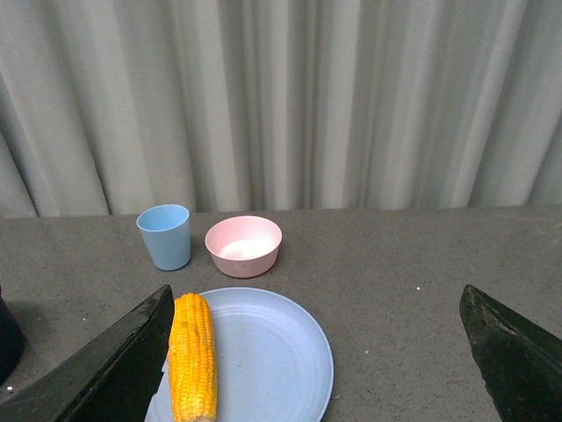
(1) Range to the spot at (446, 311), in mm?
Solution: Roughly 465 mm
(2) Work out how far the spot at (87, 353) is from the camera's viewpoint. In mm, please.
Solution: Roughly 71 mm
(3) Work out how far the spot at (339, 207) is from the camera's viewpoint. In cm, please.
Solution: Roughly 72.5 cm
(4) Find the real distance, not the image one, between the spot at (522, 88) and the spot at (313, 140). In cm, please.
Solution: Roughly 37.9 cm
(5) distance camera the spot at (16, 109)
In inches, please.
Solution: Roughly 22.8 in
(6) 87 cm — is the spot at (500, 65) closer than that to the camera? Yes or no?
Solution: Yes
